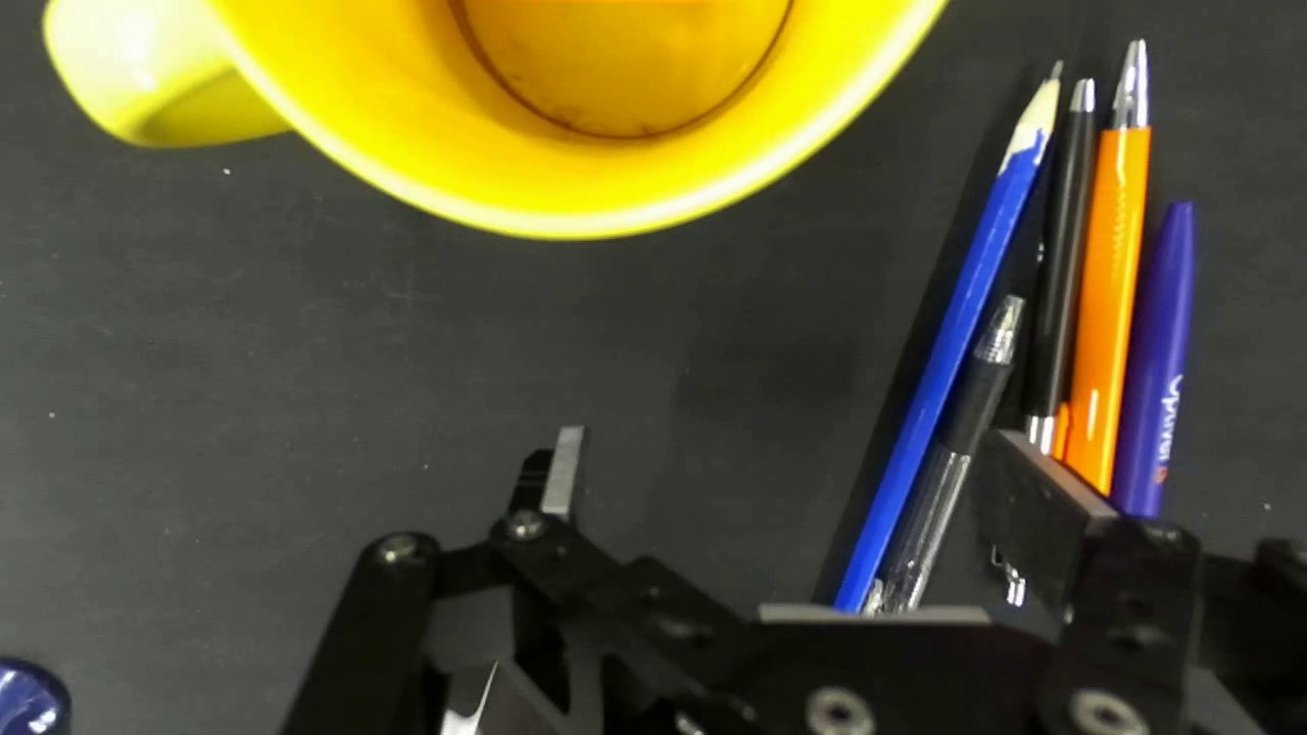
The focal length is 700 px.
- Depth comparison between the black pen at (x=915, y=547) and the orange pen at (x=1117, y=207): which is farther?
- The black pen is more distant.
